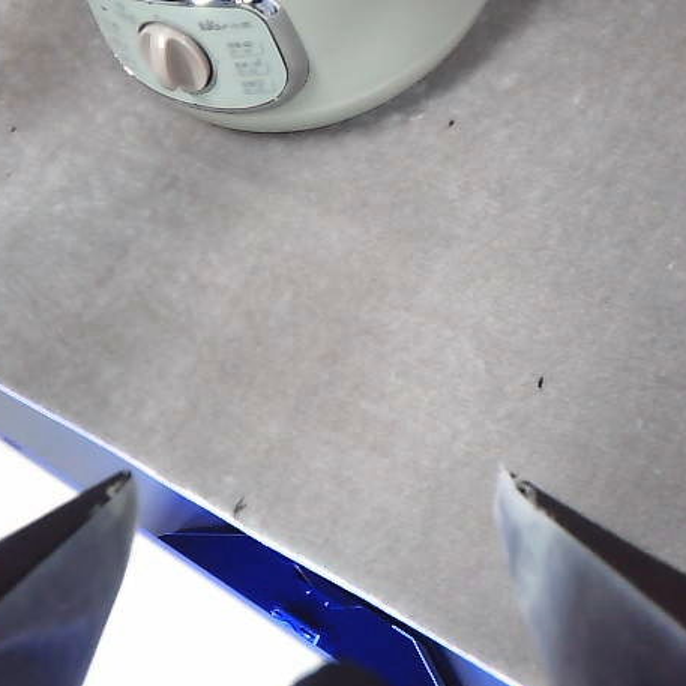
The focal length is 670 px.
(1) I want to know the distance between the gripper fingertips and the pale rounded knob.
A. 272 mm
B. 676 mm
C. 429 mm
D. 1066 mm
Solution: A. 272 mm
